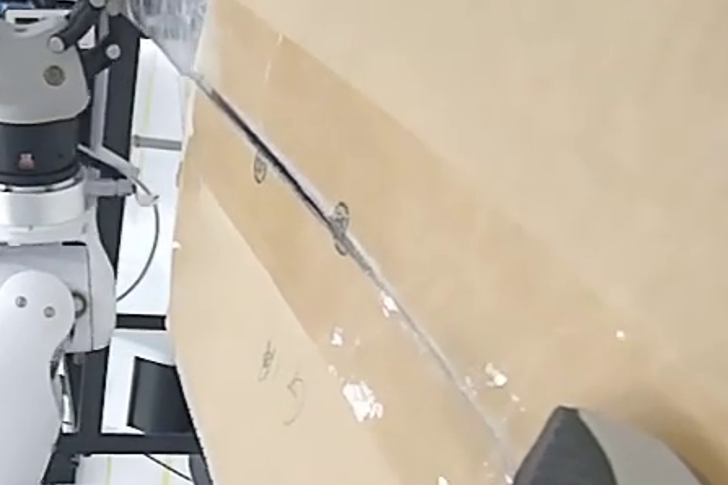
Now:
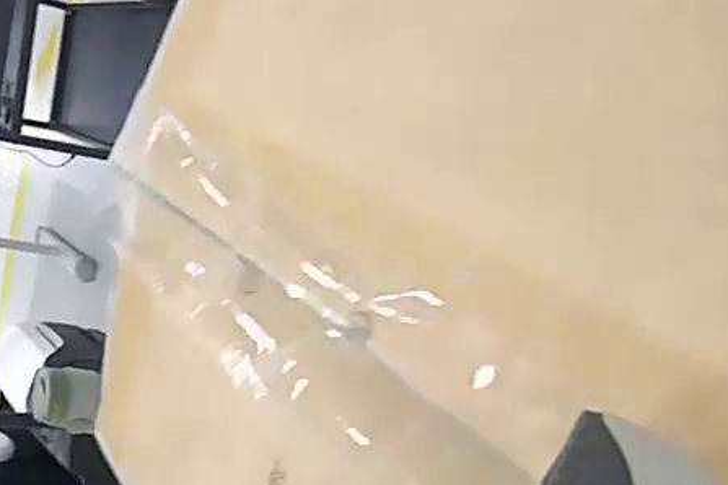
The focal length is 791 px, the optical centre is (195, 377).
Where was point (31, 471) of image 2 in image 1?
hidden
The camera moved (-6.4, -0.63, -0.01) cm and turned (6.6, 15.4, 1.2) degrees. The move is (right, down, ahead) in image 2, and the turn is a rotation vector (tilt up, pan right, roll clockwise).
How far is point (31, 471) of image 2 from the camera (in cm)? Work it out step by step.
In image 1: hidden, so can't triangulate
Depth by eye ≈ 135.0 cm
